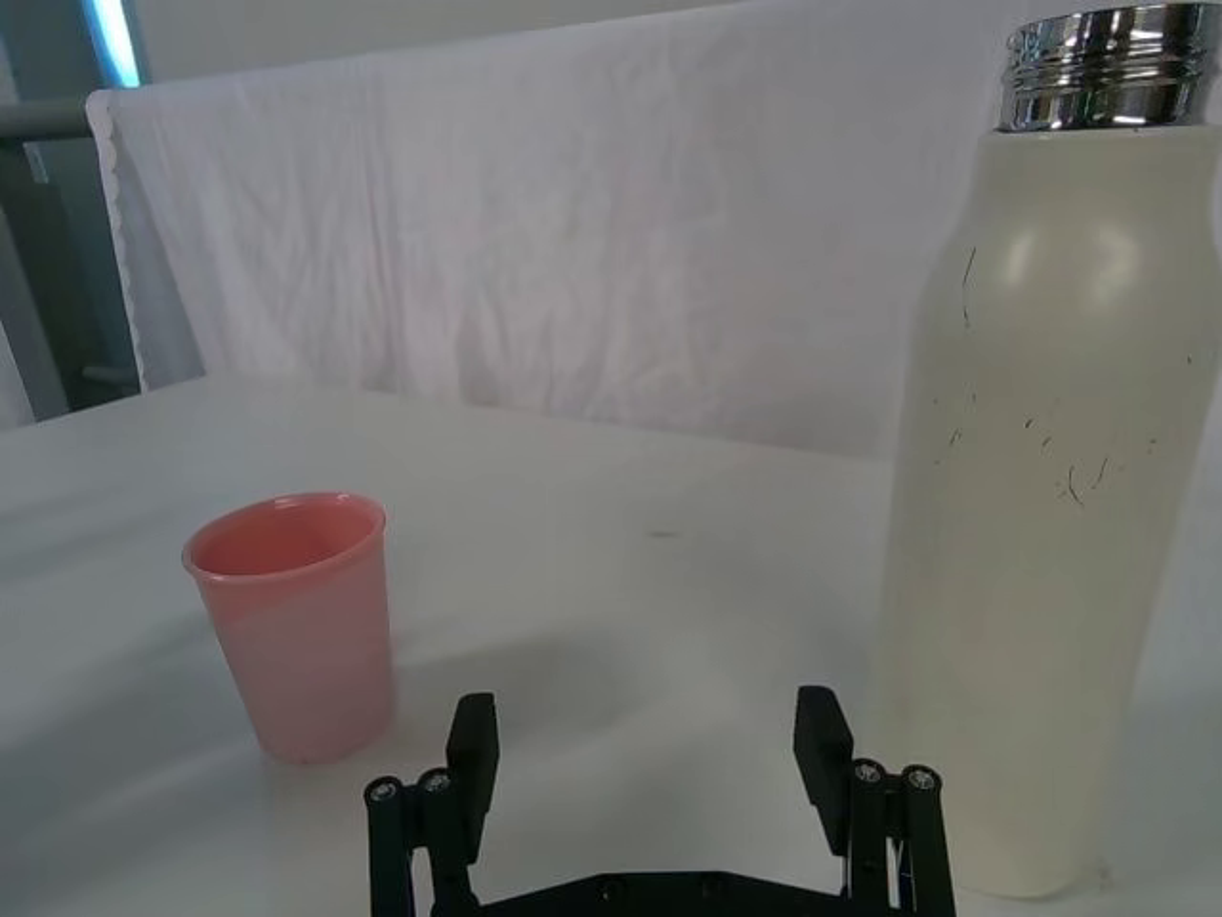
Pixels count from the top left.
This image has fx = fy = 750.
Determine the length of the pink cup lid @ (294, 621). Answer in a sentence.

It's about 100 mm long.

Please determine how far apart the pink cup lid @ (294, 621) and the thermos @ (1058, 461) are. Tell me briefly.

Best guess: 227 mm.

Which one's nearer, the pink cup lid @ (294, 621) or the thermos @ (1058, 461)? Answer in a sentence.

Pretty sure it's the thermos.

